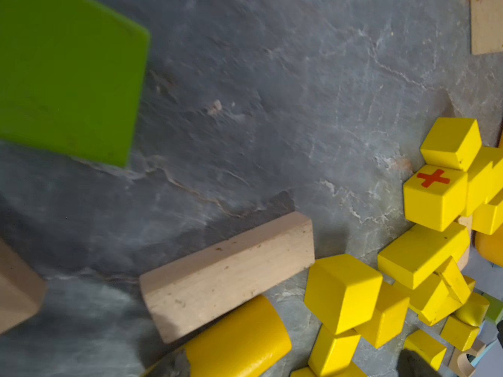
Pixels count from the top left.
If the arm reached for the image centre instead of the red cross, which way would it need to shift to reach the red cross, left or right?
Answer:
right
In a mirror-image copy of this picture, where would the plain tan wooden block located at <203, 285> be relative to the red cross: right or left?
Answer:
right
